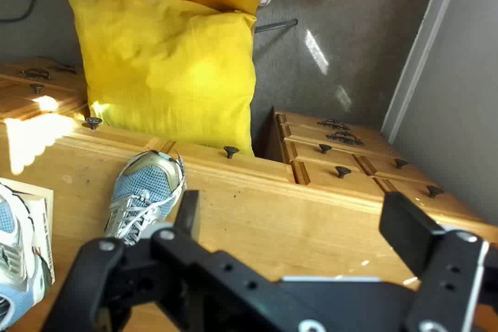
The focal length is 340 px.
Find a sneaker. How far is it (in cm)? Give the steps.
Position in the image: (150, 185)
Edges: (116, 180), (169, 211)
Apparent span = √((169 - 116)² + (211 - 180)²) = 61 px
Physical span ≈ 9.8 cm
Depth = focal length × physical span / apparent span = 340 × 9.8 / 61 = 54.6 cm
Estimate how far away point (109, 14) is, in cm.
72.0
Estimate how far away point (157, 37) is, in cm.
71.9
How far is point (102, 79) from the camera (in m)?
0.769
